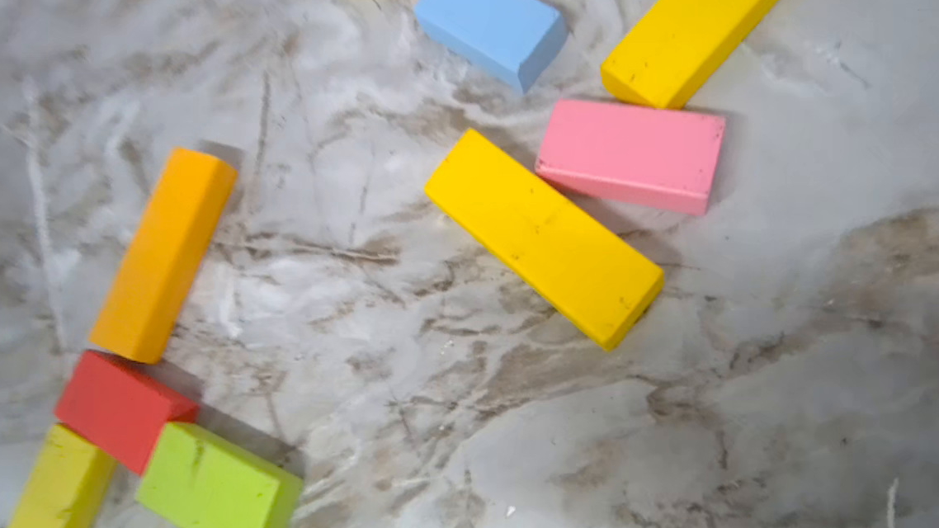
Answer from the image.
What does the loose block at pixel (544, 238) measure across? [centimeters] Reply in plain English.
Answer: In reality, the loose block at pixel (544, 238) is 3.0 cm wide.
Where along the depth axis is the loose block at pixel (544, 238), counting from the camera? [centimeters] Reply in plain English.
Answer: The loose block at pixel (544, 238) is at a depth of 19.2 cm.
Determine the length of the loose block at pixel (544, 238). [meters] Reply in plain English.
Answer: The actual length of the loose block at pixel (544, 238) is close to 0.091 m.
